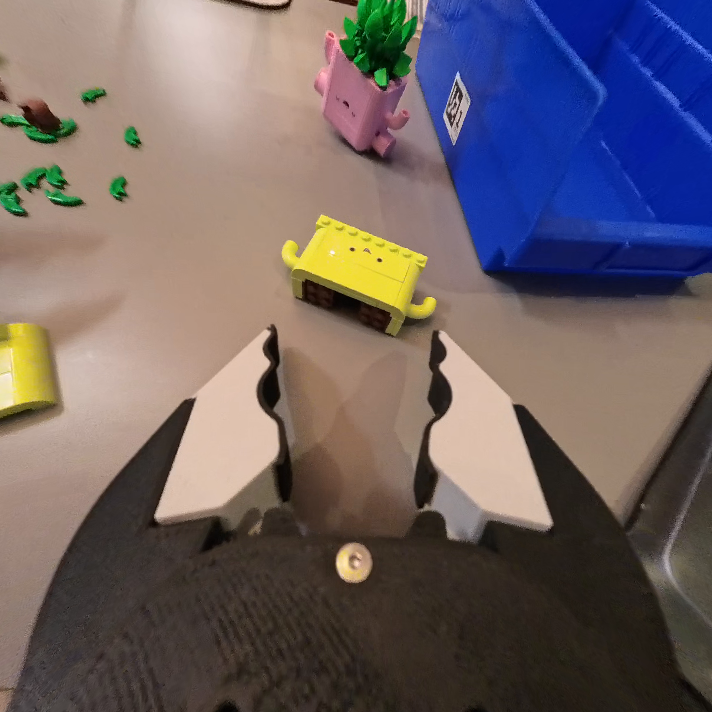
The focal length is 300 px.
Compute the norm of the vector from point (585, 648) to point (45, 315). [centimetres] Digits only. 22.1
I want to know how far point (694, 423) is from the camera. [centimetres] Digits only. 17.5
From where this photo was taken, how far away is point (478, 425)? [centimetres] Digits only. 8.1
